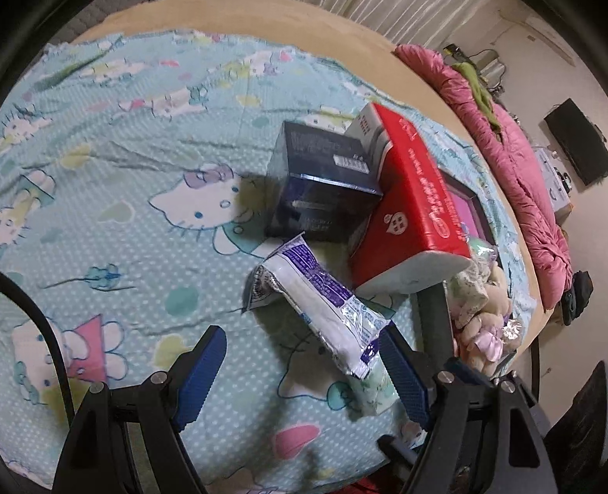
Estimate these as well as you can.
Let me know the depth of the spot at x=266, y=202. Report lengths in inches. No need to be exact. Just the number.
8
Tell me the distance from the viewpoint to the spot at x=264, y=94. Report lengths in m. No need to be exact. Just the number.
0.27
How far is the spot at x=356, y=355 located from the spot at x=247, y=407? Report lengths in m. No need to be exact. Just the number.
0.08
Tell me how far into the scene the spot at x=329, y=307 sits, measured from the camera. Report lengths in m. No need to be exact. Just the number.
0.14
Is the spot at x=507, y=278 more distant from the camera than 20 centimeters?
Yes.
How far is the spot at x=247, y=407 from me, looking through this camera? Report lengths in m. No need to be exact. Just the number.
0.13
